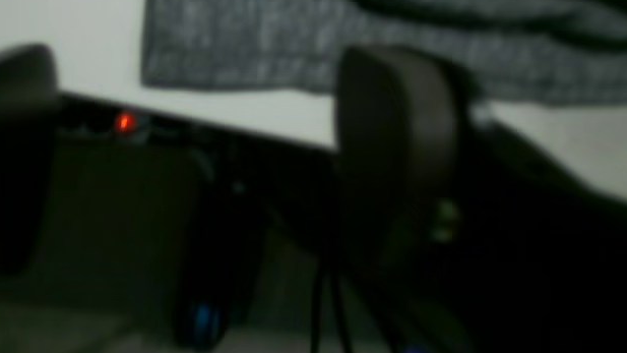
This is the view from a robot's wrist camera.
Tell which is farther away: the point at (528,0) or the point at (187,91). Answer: the point at (528,0)
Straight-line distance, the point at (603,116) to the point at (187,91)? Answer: about 149 millimetres
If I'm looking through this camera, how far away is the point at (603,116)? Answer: about 216 millimetres
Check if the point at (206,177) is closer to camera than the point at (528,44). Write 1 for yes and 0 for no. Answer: 0
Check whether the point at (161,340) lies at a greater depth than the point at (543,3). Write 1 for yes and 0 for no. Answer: 1
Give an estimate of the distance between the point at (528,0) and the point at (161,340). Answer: about 825 millimetres
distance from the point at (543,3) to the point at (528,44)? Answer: about 14 millimetres
